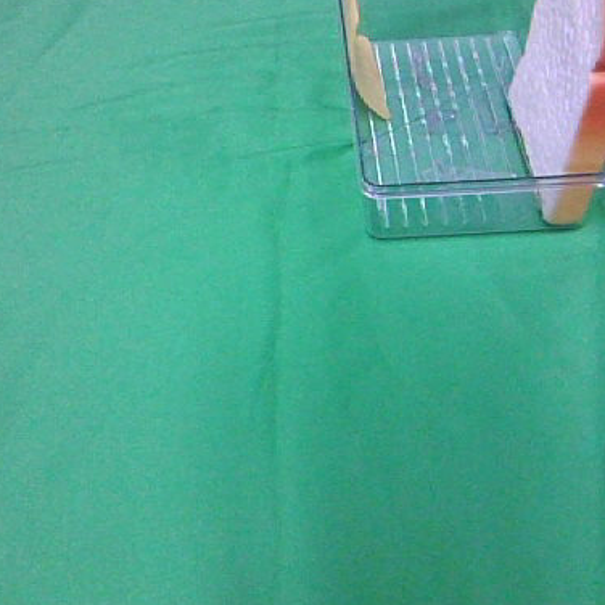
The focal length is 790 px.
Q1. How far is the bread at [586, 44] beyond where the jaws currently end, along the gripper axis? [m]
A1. 0.273 meters or so.

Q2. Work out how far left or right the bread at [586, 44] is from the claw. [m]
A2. For the bread at [586, 44]: 0.139 meters right.

